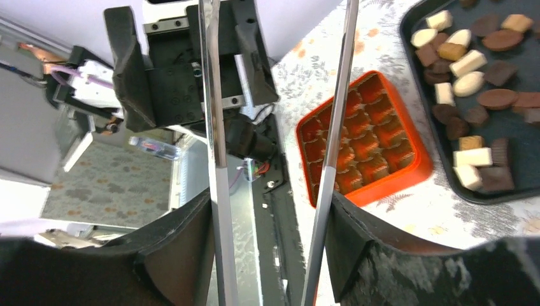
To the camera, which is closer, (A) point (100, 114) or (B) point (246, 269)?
(A) point (100, 114)

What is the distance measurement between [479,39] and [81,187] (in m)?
2.32

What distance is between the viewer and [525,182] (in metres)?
0.30

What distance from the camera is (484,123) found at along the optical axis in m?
0.34

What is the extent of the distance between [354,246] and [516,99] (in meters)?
0.36

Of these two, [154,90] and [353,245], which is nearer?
[353,245]

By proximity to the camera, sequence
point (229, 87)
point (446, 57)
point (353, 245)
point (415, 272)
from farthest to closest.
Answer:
point (446, 57) > point (229, 87) > point (353, 245) > point (415, 272)

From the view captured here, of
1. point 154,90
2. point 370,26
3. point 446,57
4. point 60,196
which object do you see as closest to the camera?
point 154,90

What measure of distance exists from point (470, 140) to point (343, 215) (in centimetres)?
33.0

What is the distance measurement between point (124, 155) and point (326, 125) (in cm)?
226.3

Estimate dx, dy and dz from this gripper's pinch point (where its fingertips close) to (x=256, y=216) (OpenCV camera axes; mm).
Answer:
(-35, 118, 474)

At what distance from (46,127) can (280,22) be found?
2.06 metres

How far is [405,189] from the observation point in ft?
1.31

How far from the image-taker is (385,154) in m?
0.40

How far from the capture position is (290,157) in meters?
0.60

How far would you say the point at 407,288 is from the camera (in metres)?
0.06

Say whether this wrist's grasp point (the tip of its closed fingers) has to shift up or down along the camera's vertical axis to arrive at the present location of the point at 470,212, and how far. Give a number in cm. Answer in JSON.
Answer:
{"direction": "down", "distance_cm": 5.1}

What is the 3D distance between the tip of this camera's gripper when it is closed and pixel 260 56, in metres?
0.09

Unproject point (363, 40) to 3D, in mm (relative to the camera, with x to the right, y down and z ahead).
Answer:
(182, -231, 546)

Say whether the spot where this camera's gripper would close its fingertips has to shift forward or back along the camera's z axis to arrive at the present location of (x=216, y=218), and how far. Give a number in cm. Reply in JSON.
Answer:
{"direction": "back", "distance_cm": 3.5}

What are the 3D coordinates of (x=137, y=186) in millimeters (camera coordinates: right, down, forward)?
(-1096, 246, 2230)

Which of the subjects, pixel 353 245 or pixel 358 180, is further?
pixel 358 180

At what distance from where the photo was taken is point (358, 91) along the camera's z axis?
461mm

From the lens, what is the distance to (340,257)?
0.345 feet

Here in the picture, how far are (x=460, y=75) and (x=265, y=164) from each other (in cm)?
40.5

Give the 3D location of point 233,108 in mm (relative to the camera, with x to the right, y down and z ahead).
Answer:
(-37, -45, 262)

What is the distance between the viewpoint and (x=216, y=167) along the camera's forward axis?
0.385 feet
